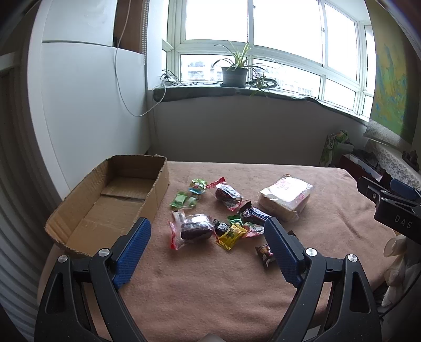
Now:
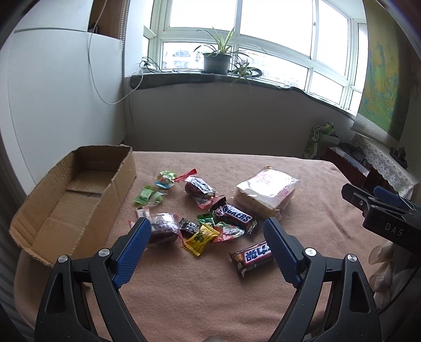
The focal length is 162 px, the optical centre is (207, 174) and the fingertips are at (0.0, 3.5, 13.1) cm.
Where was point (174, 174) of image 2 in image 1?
[205, 181]
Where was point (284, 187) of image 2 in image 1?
[301, 192]
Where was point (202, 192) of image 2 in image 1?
[231, 197]
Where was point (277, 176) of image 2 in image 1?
[295, 182]
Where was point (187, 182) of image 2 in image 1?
[217, 188]
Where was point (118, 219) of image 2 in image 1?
[155, 221]
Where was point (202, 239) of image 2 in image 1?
[232, 235]
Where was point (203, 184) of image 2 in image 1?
[232, 190]
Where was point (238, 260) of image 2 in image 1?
[263, 252]
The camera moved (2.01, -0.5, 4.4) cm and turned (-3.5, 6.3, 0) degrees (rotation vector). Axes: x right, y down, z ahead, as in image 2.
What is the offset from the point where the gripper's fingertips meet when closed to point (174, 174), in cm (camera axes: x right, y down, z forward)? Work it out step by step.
Same point in image 1: (205, 181)
Lens distortion: small
With the camera's turn undone = (205, 181) rotated by (3.5, -6.3, 0) degrees = (187, 171)
Parallax in x = 187 − 174 = 13 px
Pixels from centre = 187 − 207 = -20 px
Depth = (focal length × move right − pixels from centre × move ahead) / parallax = (162 × 2.01 − (-20) × 4.4) / 13 = (325.62 − (-88)) / 13 = 413.62 / 13 = 31.8 cm
Right of the camera ≈ -6.5 cm
Down from the camera ≈ -0.2 cm
From the fingertips = (right, down, depth) − fingertips = (-6.5, -0.2, 31.8) − (0.0, 3.5, 13.1) = (-6.5, -3.7, 18.7) cm
Between the fingers? no
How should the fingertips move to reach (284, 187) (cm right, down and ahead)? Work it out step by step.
Same point in image 1: (301, 192)
Lens distortion: too large to triangulate
Depth ≈ 25.9 cm
Right of the camera ≈ 13.4 cm
Down from the camera ≈ 2.2 cm
From the fingertips = (right, down, depth) − fingertips = (13.4, 2.2, 25.9) − (0.0, 3.5, 13.1) = (13.4, -1.3, 12.8) cm
Between the fingers? no
